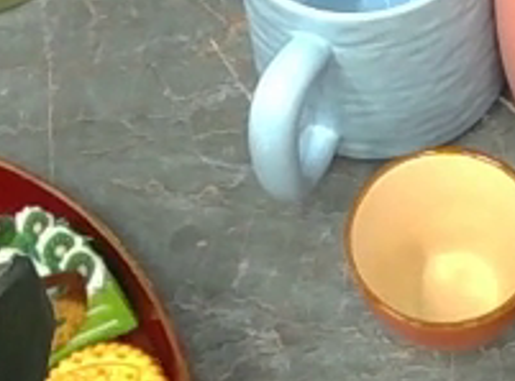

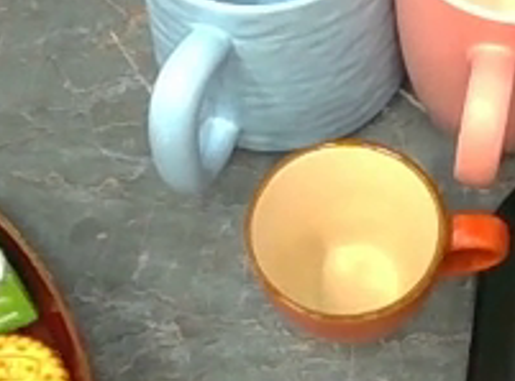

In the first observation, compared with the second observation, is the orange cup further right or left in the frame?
right
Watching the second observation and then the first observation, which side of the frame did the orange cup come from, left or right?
left
